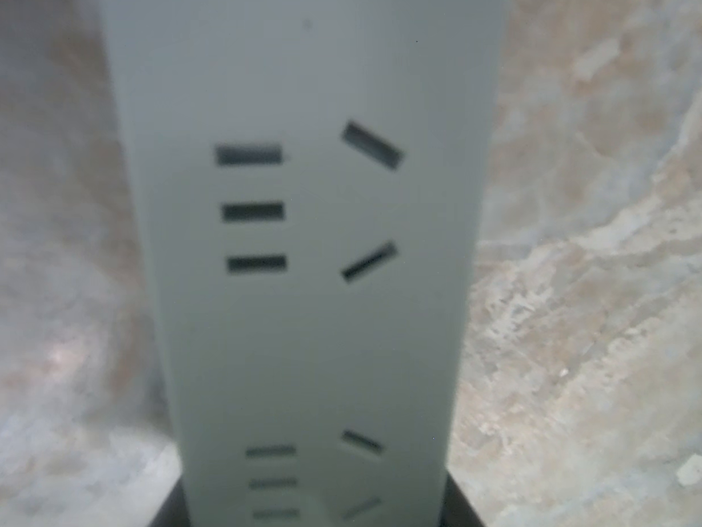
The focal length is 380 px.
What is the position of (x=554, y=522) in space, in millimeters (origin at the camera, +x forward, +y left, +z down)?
(147, -70, 84)

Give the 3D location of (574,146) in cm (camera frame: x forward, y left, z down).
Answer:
(9.3, -5.0, -2.5)

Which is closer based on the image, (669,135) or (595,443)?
(669,135)

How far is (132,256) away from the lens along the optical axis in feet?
0.255

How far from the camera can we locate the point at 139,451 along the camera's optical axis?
0.096 meters

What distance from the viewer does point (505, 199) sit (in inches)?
3.70

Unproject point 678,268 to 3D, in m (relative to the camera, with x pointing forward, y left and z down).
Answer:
(0.115, -0.088, 0.001)

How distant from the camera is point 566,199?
98mm

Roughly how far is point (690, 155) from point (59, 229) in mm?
145

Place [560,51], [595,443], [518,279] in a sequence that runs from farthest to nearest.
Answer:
1. [595,443]
2. [518,279]
3. [560,51]

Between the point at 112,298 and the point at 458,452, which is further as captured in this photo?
the point at 458,452

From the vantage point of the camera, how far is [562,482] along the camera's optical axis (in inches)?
5.50

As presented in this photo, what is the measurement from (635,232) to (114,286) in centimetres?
12.8

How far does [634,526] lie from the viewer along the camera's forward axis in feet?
0.527

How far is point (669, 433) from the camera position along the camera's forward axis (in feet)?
0.469

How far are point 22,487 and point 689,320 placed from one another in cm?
18.7

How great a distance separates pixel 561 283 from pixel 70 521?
144 mm

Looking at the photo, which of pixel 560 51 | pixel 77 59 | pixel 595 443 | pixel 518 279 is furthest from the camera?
pixel 595 443

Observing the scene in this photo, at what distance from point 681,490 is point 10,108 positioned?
23.0 cm

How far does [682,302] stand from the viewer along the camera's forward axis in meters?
0.120

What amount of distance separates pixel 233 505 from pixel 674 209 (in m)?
0.121

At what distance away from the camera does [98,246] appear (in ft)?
0.247
